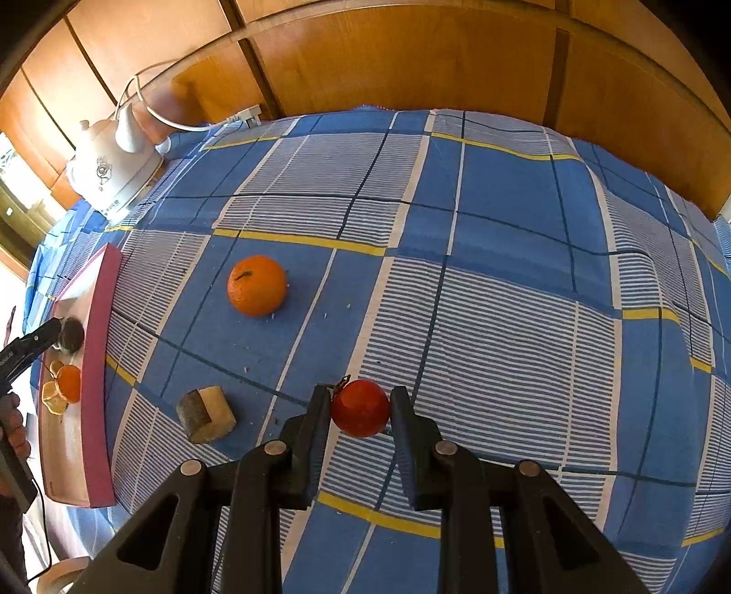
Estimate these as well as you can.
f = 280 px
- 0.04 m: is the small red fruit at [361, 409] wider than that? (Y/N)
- N
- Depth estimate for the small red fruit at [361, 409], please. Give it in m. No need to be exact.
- about 0.11 m
